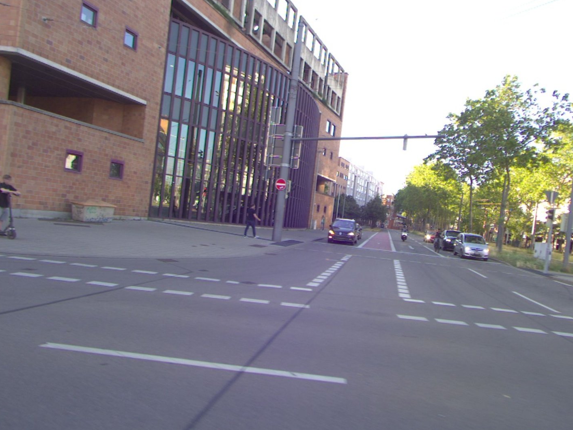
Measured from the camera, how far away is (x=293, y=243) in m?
23.6

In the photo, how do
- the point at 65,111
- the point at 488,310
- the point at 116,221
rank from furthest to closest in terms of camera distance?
the point at 65,111, the point at 116,221, the point at 488,310

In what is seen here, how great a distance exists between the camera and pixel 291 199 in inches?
1349

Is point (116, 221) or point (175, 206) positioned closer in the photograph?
point (116, 221)

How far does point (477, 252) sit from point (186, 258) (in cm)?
1862

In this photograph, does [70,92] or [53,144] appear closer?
[53,144]

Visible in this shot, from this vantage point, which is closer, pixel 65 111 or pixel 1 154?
pixel 1 154

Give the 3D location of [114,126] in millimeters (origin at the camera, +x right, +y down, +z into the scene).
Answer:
(-9623, -4774, 23988)

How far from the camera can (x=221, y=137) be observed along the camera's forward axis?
27405 mm

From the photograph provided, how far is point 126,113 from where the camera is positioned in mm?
23984

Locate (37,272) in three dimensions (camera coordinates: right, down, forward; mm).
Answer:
(-4778, 1088, 8265)

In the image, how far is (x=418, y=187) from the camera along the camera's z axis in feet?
224

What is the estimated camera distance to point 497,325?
702 centimetres

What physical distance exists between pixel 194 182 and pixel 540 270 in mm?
21293

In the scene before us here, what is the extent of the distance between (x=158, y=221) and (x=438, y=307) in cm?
2027

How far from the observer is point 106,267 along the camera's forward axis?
9789mm

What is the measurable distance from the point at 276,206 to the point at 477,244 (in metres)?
15.3

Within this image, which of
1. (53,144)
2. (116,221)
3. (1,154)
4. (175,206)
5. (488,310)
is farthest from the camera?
(175,206)

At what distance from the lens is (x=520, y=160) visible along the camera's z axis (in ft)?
87.4

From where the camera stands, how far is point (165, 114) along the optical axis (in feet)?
82.8

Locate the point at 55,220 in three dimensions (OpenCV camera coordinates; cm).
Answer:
(-1042, 25, 1946)

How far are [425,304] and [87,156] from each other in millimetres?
18075

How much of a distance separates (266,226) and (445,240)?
47.6ft
